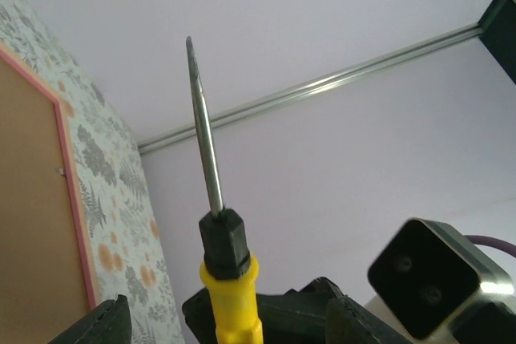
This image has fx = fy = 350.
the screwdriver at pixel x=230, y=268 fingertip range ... 14 mm
